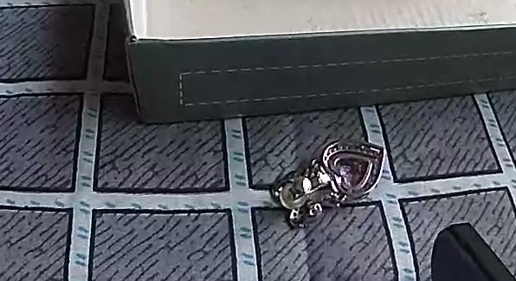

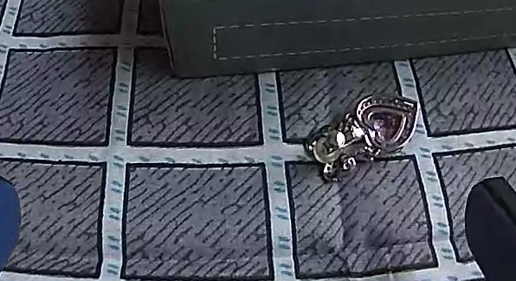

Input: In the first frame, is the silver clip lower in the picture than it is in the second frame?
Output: yes
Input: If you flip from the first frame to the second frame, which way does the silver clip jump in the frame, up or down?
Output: up
